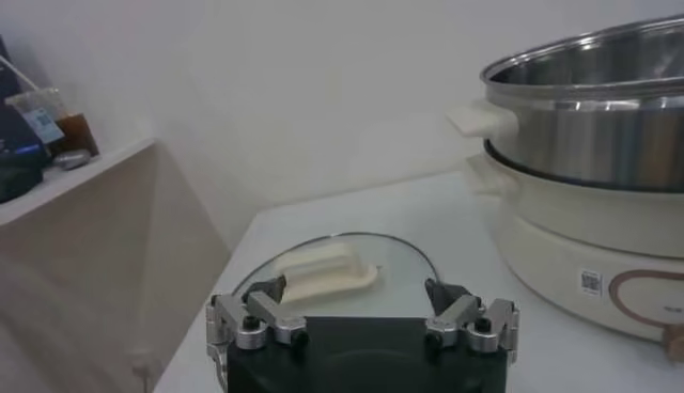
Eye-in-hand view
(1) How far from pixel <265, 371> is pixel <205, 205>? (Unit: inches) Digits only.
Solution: 27.2
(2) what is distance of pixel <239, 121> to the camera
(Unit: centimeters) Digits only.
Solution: 67.1
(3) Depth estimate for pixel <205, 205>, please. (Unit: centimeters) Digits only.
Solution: 75.7
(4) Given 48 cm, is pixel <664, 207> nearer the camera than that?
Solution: yes
